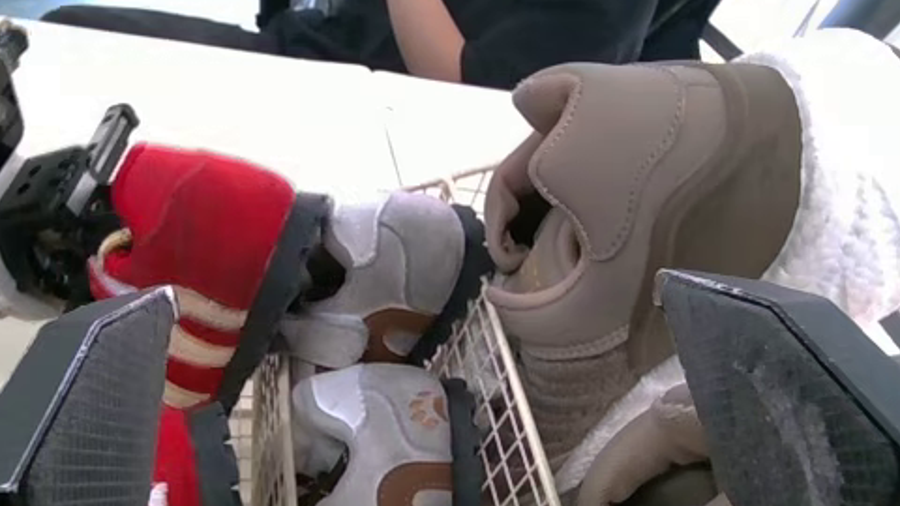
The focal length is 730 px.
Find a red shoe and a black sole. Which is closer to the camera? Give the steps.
Red shoe: at (220, 229), depth: about 24.1 cm
Black sole: at (479, 265), depth: about 28.1 cm
Depths: 24.1 < 28.1
Closer to the camera: red shoe
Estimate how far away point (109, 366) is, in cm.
8.0
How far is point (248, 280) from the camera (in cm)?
24.7
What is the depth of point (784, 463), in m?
0.08
